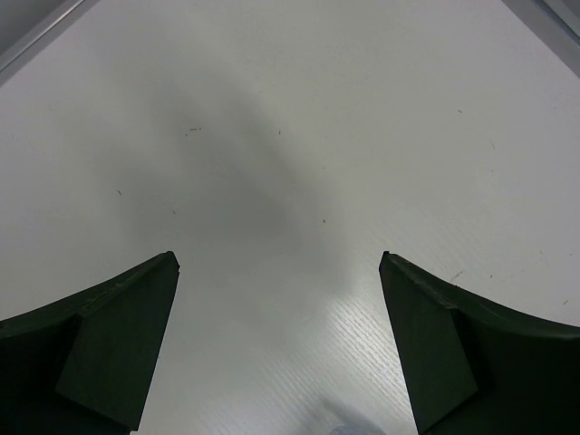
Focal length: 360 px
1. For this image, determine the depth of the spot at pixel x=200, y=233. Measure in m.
The range from the camera to the spot at pixel x=200, y=233 is 0.26 meters.
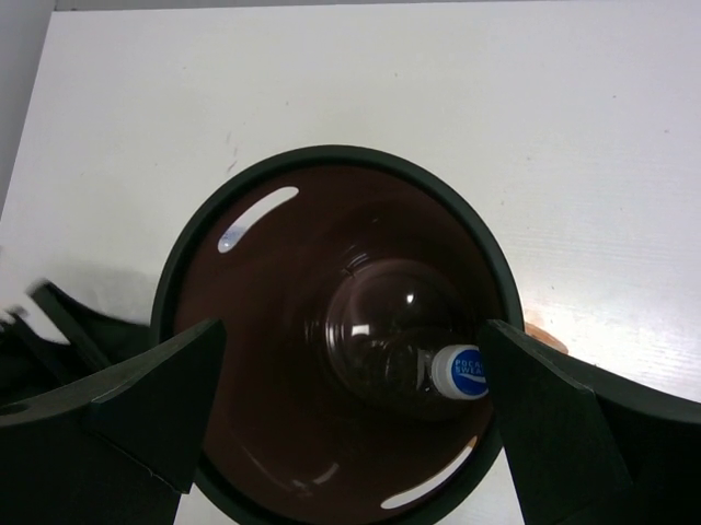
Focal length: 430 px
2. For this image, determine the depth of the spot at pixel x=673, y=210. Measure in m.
The range from the camera to the spot at pixel x=673, y=210 is 0.40 meters.
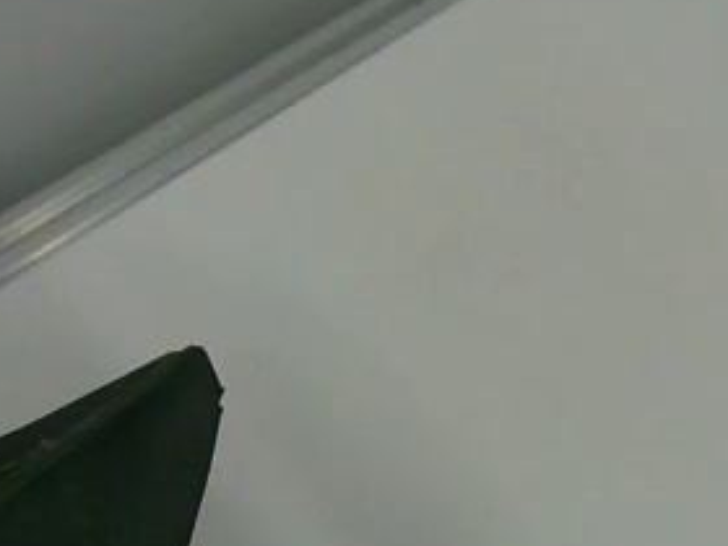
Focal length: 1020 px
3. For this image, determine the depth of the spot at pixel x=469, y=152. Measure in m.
The range from the camera to the spot at pixel x=469, y=152 is 0.46 meters.
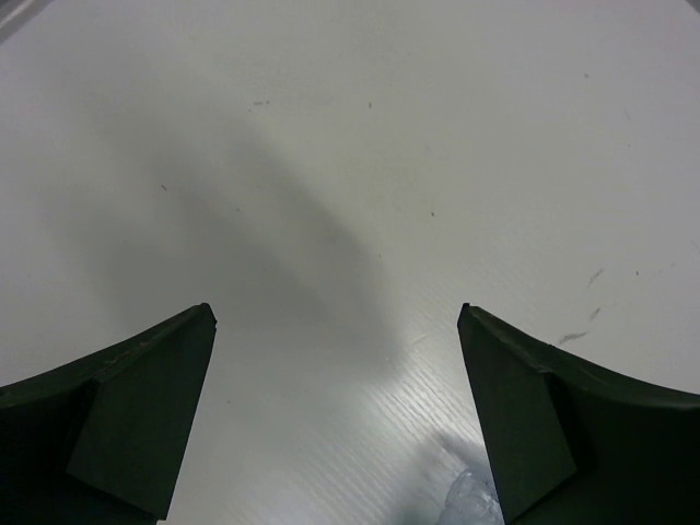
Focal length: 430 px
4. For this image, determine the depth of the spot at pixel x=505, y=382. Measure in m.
The range from the camera to the spot at pixel x=505, y=382 is 0.11 meters.
